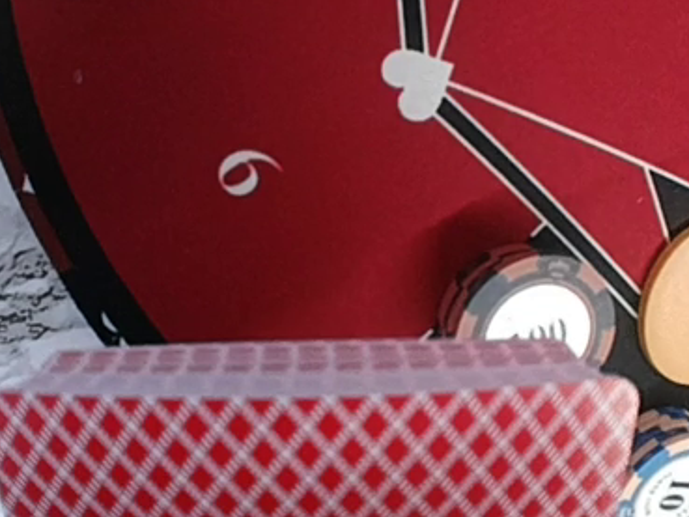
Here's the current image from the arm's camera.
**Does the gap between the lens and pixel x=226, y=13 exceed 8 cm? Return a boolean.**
True

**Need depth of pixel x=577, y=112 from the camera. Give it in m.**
Roughly 0.141 m.

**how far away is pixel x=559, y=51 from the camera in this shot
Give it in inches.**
5.4 in, roughly.

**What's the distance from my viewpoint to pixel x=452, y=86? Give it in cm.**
The depth is 13.7 cm.

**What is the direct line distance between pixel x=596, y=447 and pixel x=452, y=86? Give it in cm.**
Looks like 9.9 cm.

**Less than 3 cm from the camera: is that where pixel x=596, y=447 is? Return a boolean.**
False

